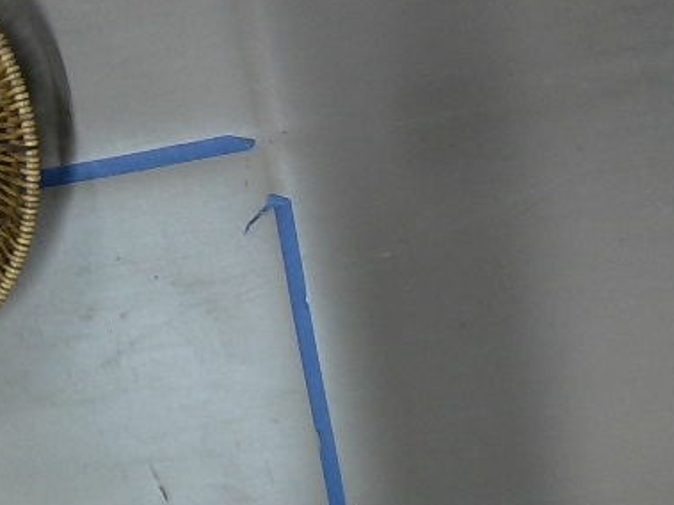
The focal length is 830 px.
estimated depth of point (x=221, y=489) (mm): 488
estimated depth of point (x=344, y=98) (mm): 439
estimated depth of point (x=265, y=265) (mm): 458
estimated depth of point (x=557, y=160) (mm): 449
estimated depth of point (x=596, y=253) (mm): 460
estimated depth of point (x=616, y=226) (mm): 457
